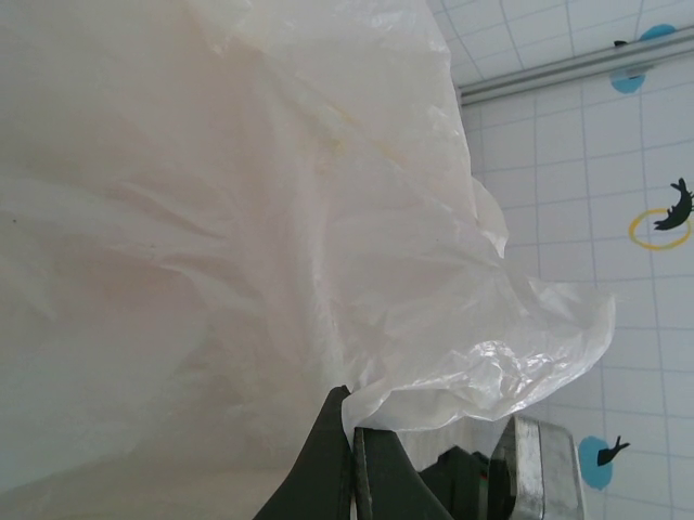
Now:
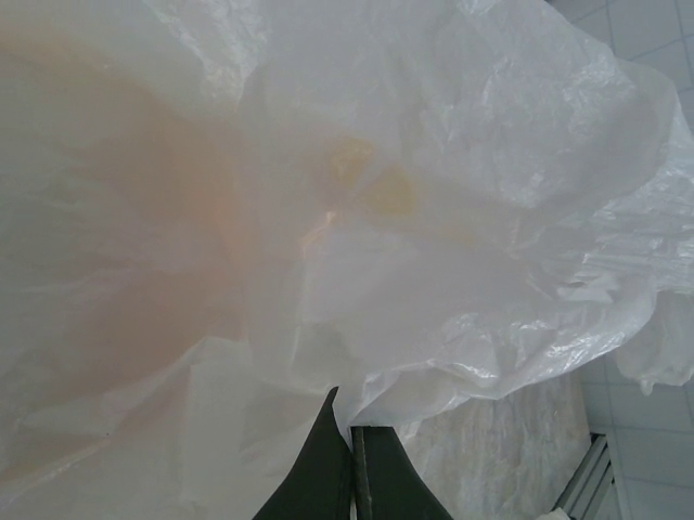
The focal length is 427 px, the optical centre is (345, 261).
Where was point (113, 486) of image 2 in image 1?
[93, 450]
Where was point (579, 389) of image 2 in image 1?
[469, 435]
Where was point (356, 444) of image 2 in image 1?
on the gripper
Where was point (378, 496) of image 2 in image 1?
on the gripper
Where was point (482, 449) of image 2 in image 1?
hidden
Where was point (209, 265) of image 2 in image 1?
[207, 262]
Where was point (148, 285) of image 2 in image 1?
[155, 268]
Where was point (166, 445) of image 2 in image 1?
[144, 420]
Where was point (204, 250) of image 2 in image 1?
[205, 248]
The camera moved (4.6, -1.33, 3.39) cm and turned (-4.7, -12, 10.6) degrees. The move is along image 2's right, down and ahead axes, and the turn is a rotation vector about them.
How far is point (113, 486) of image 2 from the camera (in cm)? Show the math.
In image 1: (93, 450)
Lens distortion: small
Without the rotation = (93, 450) rotated by (4.7, 12, -10.6) degrees = (238, 426)
Disparity in x = 238 - 113 = 125 px
Pixels from centre = 238 - 345 = -107 px
Depth = (focal length * move right - pixels from centre * move ahead) / disparity = (427 * 4.6 - (-107) * 3.39) / 125 = (1964.2 - (-362.73)) / 125 = 2326.93 / 125 = 18.6 cm
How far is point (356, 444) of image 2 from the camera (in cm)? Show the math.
In image 1: it moves with the camera, so can't triangulate
Estimated depth: about 6.9 cm
